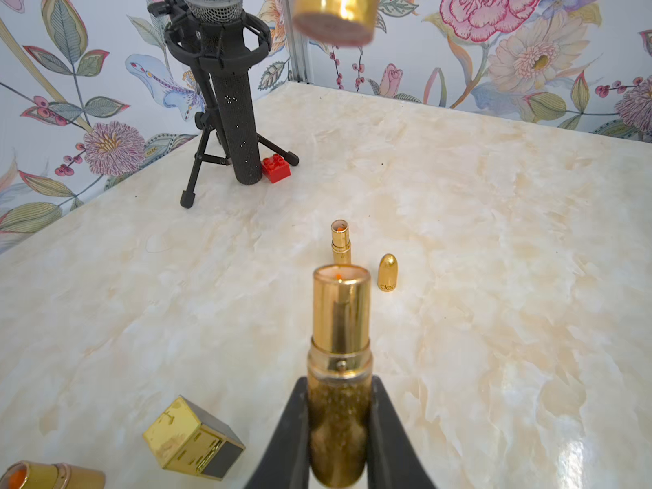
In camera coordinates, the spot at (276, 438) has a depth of 70mm.
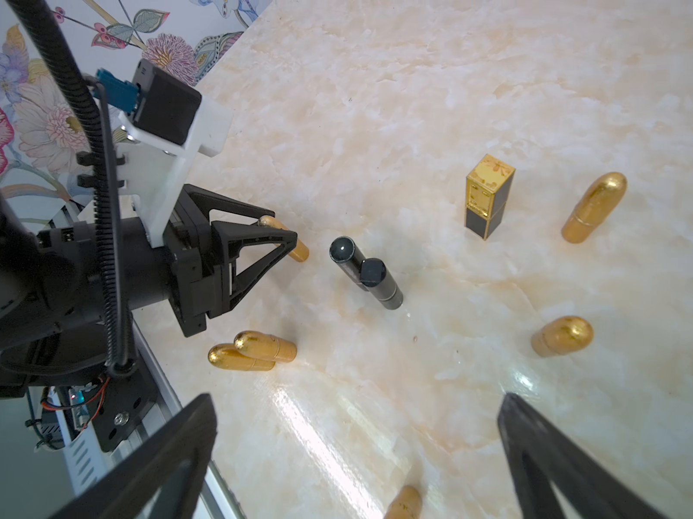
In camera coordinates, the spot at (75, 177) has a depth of 504mm.
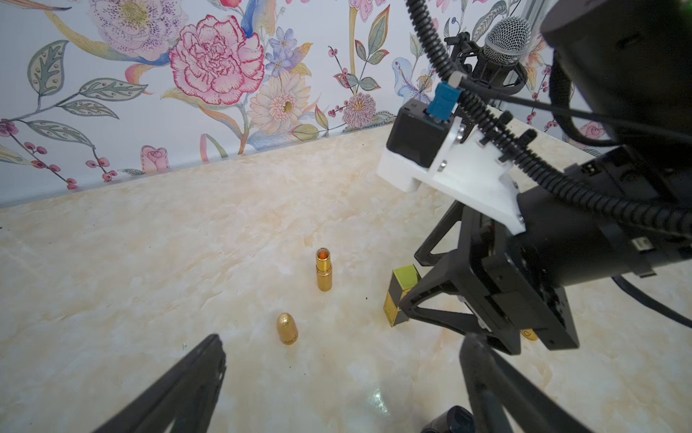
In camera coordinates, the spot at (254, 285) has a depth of 306mm.
